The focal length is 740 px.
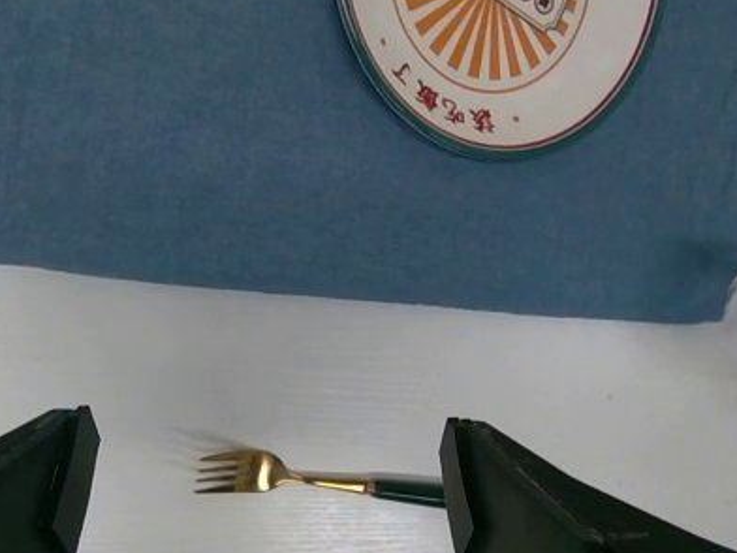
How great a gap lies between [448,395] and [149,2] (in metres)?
0.263

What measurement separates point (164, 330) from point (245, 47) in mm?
144

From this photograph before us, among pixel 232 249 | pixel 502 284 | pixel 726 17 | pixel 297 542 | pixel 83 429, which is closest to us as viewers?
pixel 83 429

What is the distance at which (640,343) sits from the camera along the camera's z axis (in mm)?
490

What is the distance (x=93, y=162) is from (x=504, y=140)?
21.9cm

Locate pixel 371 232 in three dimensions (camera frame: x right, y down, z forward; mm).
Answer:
(1, -23, 401)

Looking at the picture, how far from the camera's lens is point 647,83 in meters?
0.466

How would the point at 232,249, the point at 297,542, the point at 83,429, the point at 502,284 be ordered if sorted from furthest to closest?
the point at 502,284 → the point at 297,542 → the point at 232,249 → the point at 83,429

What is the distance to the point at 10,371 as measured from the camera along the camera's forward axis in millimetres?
338

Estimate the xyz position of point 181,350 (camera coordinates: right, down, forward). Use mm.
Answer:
(-96, 38, 371)

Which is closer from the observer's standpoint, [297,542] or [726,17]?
[297,542]

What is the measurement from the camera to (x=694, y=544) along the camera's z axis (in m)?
0.087

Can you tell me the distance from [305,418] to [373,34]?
0.203 m

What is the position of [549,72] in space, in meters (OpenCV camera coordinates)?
(0.100, -0.113, 0.437)

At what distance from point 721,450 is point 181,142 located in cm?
42.0

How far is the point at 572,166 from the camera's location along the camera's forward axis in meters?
0.450

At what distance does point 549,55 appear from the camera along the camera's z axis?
43.7 centimetres

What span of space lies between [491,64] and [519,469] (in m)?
0.344

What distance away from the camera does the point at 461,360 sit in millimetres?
438

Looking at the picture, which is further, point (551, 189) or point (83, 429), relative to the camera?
point (551, 189)

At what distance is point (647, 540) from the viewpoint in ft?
0.282

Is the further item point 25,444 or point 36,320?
point 36,320

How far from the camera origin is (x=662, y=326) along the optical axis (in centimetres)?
49.7
